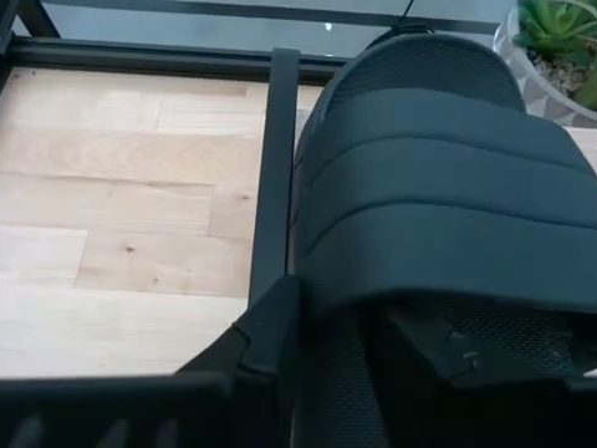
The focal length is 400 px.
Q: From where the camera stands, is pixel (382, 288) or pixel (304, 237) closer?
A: Pixel (382, 288).
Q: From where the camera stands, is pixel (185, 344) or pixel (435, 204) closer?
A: Pixel (435, 204).
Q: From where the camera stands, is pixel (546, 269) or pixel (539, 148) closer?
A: Pixel (546, 269).
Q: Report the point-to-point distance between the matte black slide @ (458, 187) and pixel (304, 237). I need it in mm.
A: Roughly 41 mm in a straight line.
